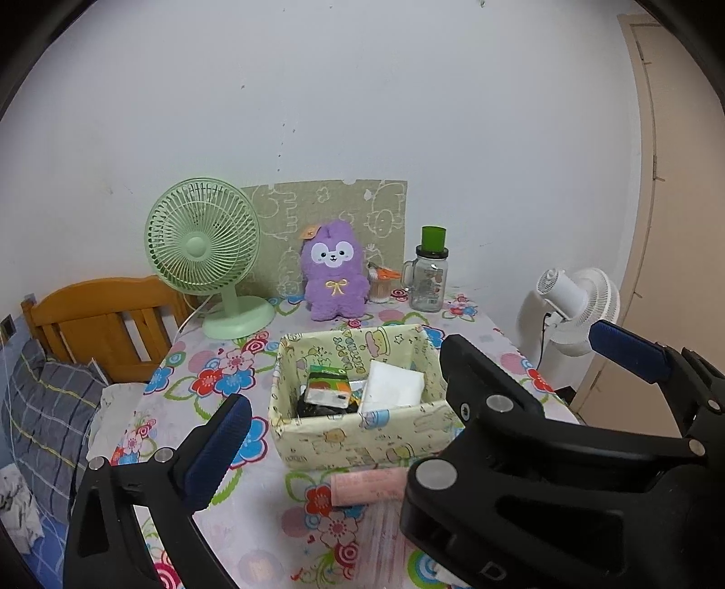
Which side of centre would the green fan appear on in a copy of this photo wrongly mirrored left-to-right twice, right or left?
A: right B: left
B
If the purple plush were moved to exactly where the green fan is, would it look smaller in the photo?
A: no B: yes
A
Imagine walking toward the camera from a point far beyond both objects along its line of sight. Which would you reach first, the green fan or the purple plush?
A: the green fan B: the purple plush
B
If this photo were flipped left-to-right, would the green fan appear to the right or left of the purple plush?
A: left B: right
B
